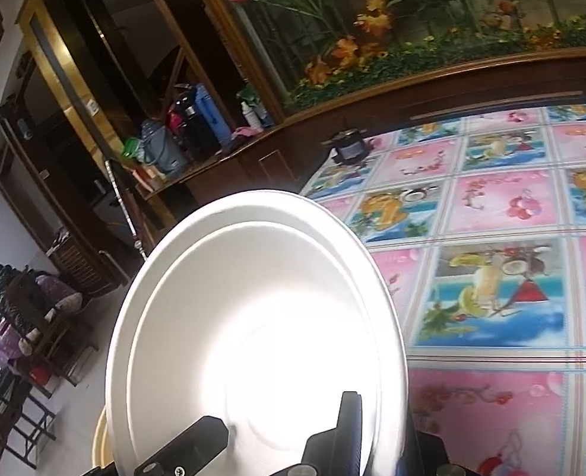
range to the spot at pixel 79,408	219.8 cm
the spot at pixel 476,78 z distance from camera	113.6 cm
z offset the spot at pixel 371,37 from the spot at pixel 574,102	75.9 cm
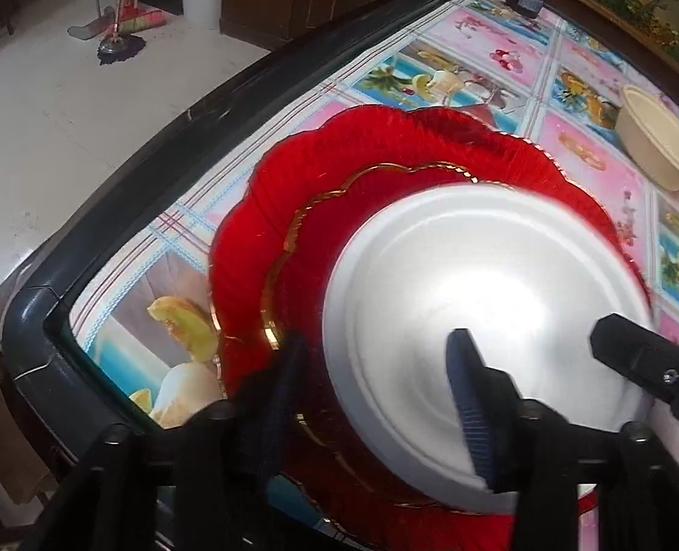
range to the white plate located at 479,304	14.3 cm
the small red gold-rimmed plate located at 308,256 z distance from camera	13.8 cm
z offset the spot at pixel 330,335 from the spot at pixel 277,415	2.3 cm
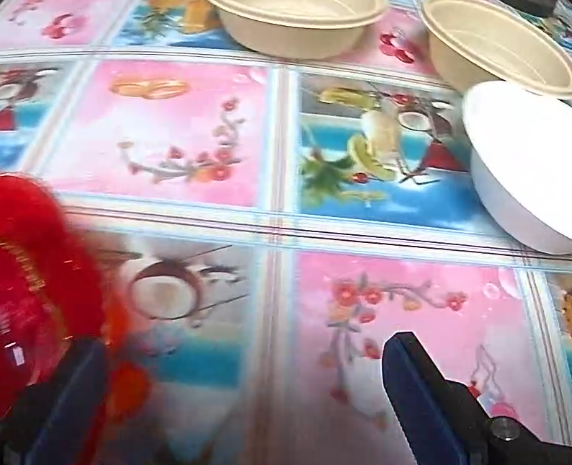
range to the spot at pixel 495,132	24.0 cm
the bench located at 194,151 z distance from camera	23.4 cm
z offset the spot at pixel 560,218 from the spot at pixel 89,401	15.1 cm
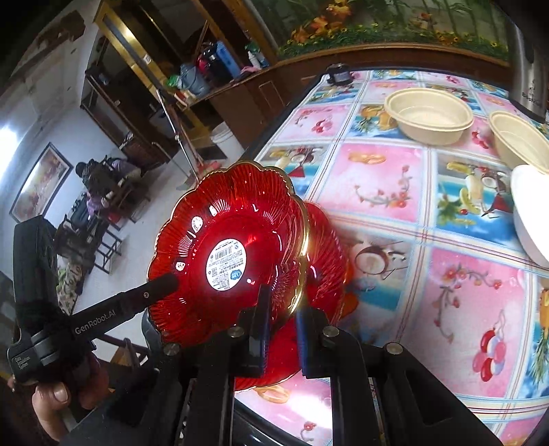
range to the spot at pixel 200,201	18.1 cm
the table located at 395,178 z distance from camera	23.0 cm
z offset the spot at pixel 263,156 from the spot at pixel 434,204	19.3 cm
